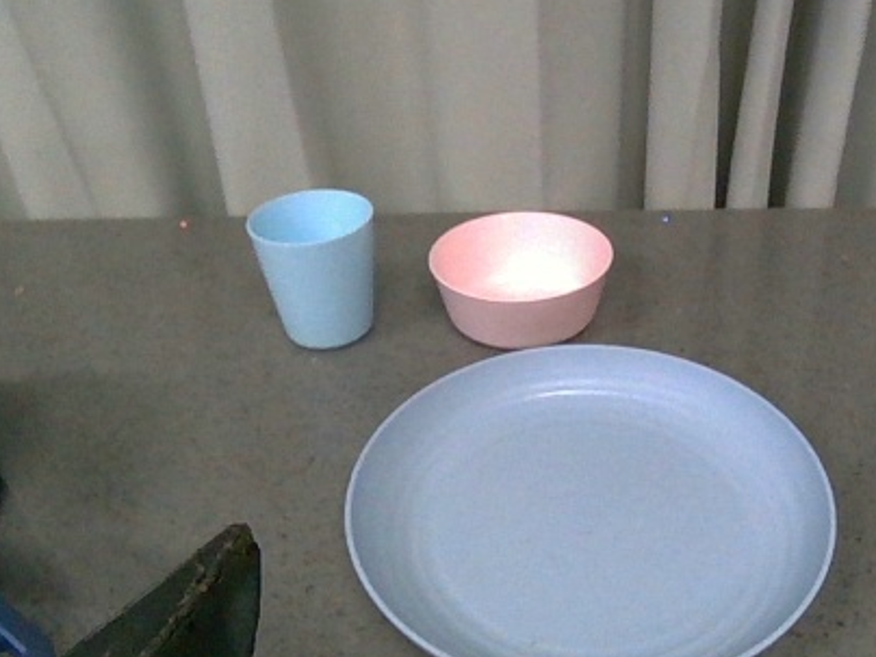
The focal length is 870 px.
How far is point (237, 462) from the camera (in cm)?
46.1
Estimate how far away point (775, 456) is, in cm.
42.7
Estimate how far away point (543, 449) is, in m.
0.452
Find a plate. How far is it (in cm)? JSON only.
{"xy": [593, 523], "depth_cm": 40.9}
